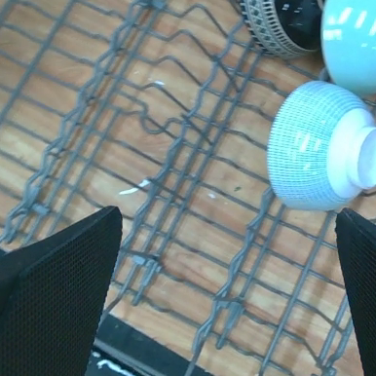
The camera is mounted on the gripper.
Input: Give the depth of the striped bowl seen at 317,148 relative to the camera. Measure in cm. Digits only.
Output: 30.7
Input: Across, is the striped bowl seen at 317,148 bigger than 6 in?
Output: No
